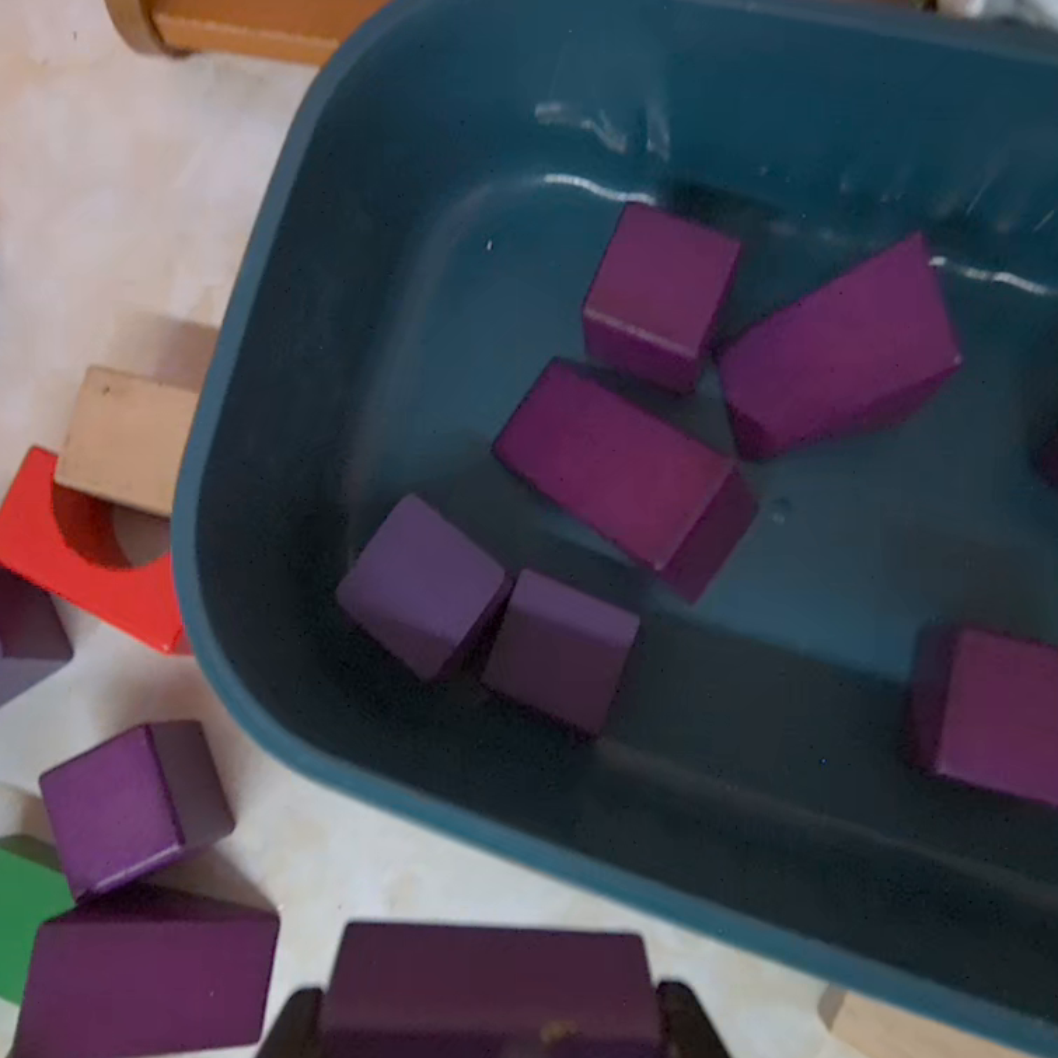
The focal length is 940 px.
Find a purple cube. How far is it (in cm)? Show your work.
Pixel: (849, 356)
Edge pixels: (732, 423), (944, 306)
Size in the image = √((944 - 732)² + (423 - 306)²) = 242 px
Actual size ≈ 5.2 cm
Depth = focal length × actual size / size in the image = 940 × 5.2 / 242 = 20.2 cm
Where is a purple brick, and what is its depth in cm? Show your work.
Pixel: (606, 456)
Edge pixels: (527, 395), (732, 547)
Size in the image = √((732 - 527)² + (547 - 395)²) = 255 px
Actual size ≈ 6.1 cm
Depth = focal length × actual size / size in the image = 940 × 6.1 / 255 = 22.5 cm
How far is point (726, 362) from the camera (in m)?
0.235
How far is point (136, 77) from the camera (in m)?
0.285
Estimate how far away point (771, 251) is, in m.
0.242
